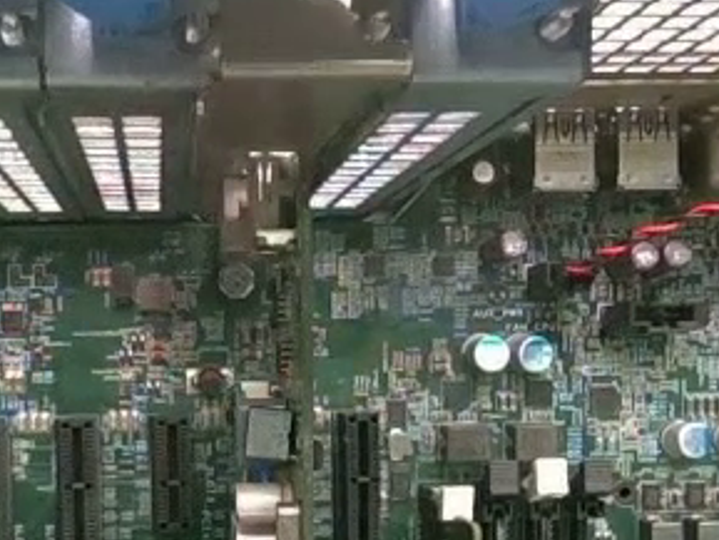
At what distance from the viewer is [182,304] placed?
0.21 m

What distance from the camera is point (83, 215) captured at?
203 millimetres

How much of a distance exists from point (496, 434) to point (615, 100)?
7.4cm

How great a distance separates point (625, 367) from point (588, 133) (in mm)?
53

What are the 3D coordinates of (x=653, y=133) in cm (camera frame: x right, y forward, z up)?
(6.0, 22.1, 2.8)

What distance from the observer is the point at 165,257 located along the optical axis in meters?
0.21

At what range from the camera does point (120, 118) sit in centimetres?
12.4

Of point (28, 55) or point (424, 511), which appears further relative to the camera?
point (424, 511)

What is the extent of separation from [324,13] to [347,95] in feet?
0.04

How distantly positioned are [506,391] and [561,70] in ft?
0.39

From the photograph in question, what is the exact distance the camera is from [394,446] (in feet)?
0.72

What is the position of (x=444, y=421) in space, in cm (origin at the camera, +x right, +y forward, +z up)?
(1.8, 22.3, -3.4)

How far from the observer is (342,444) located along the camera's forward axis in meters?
0.21

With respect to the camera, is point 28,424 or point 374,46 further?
point 28,424

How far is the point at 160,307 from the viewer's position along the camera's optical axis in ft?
0.69

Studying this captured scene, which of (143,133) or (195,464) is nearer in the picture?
(143,133)

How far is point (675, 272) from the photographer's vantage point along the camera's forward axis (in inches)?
9.19

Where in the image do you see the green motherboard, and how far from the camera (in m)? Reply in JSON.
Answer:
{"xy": [143, 354], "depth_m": 0.211}
